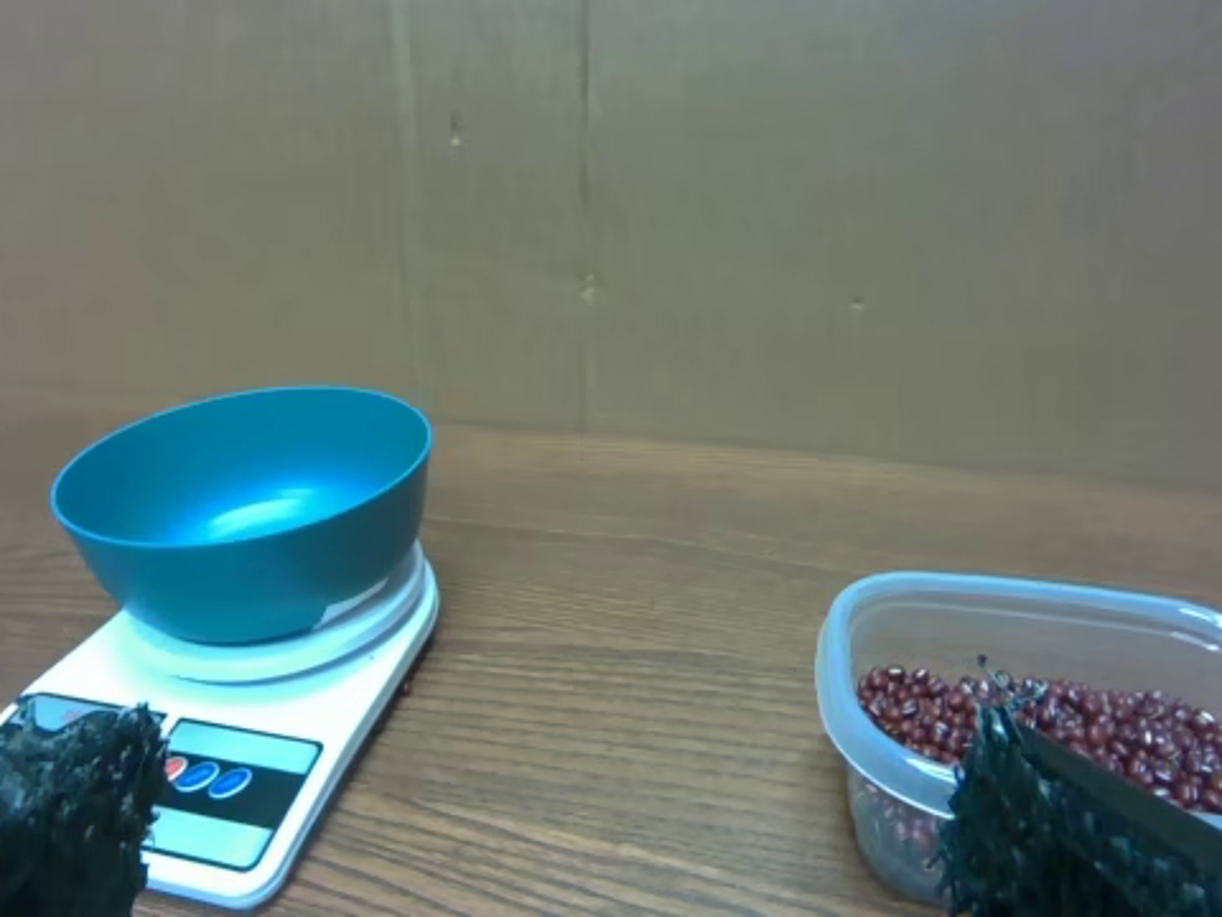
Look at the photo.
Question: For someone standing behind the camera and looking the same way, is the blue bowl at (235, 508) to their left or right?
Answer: Left.

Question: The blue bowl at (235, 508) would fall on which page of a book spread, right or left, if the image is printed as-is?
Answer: Left.

